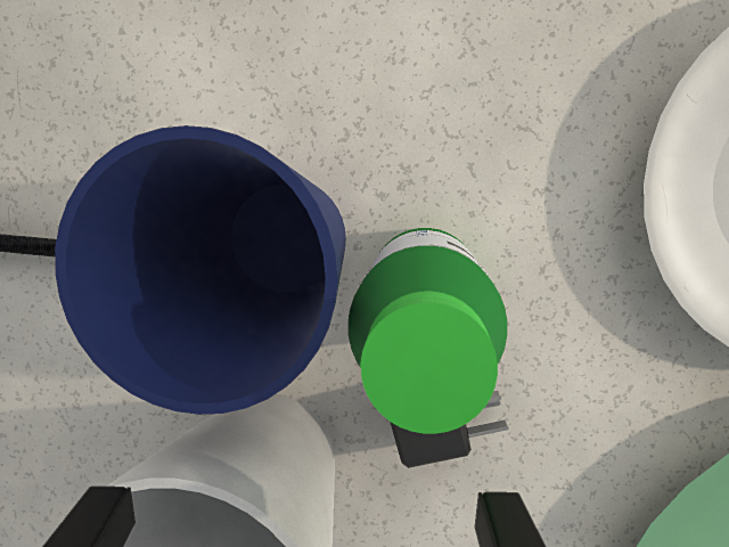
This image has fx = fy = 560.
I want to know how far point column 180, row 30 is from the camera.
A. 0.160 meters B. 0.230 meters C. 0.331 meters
B

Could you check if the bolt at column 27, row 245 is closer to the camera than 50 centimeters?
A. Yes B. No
A

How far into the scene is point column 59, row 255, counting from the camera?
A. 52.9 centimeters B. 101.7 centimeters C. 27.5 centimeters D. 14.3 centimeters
D

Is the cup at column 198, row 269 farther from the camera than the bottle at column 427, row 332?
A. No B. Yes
B

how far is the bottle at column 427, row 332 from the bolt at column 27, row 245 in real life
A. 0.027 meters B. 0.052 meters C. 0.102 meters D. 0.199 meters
D

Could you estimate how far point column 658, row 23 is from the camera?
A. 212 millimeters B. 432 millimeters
A

